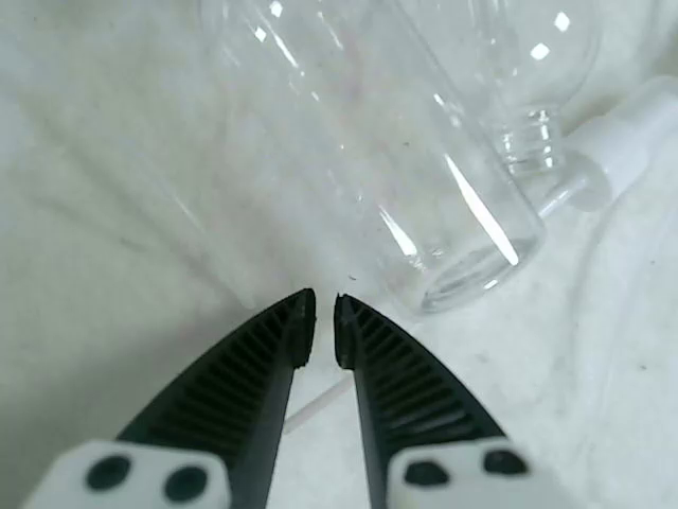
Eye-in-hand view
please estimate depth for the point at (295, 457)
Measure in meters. 0.172 m from the camera.
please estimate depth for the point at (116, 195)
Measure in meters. 0.151 m from the camera.
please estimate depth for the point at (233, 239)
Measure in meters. 0.160 m from the camera.
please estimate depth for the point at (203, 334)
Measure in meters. 0.157 m from the camera.
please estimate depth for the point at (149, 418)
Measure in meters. 0.089 m from the camera.
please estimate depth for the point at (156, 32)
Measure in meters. 0.155 m from the camera.
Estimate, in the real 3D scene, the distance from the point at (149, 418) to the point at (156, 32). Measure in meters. About 0.124 m.
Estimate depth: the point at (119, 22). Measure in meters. I'd estimate 0.152 m.
